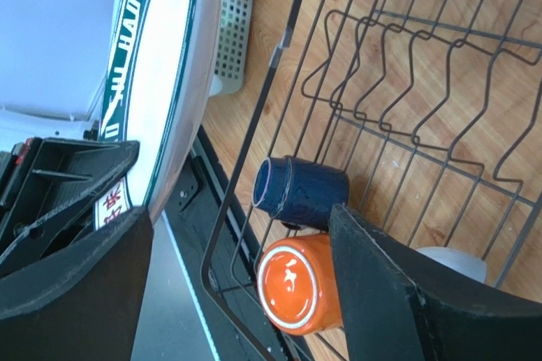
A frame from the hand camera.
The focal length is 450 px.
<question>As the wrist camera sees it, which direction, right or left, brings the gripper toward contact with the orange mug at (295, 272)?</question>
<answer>Right</answer>
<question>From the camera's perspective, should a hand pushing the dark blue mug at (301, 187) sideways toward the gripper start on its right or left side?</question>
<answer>Right</answer>
